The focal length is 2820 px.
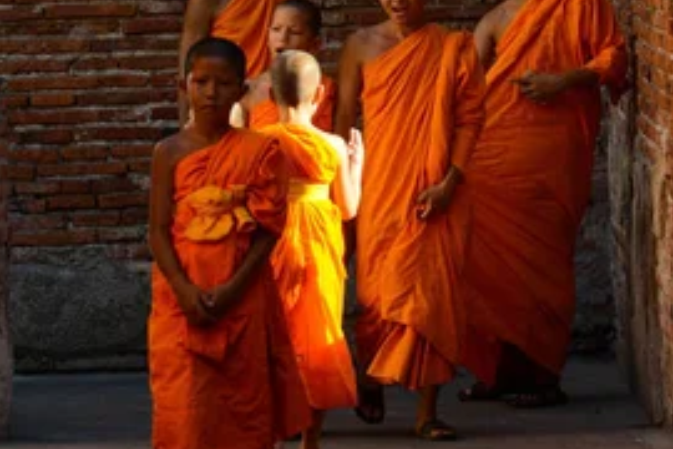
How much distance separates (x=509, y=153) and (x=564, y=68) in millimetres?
457

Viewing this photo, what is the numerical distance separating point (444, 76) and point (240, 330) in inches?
134

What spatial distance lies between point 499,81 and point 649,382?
1.59m

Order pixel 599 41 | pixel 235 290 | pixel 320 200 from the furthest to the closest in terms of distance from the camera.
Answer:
pixel 599 41, pixel 320 200, pixel 235 290

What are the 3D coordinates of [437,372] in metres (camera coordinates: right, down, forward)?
(0.43, 0.63, 11.96)

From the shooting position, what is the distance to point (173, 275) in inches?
349

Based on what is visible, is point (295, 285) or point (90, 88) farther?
point (90, 88)

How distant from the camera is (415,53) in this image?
12.2m

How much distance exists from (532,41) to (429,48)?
28.1 inches

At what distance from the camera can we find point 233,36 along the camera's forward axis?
12979 millimetres

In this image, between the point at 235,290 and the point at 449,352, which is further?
the point at 449,352

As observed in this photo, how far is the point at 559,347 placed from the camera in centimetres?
1277

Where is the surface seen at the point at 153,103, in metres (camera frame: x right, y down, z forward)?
(-0.96, -0.63, 14.75)

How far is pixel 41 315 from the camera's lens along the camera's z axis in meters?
14.7

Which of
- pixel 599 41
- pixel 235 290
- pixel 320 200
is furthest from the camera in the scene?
pixel 599 41

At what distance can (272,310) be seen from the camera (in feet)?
29.5

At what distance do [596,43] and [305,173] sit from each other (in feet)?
8.31

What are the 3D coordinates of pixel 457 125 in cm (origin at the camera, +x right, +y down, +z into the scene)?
(52, -42, 1210)

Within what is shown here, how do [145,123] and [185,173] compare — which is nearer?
[185,173]

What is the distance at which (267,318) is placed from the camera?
8.96 metres

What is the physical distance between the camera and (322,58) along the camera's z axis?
1471 centimetres

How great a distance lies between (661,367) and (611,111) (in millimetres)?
2763

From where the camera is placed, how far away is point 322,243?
10.8m
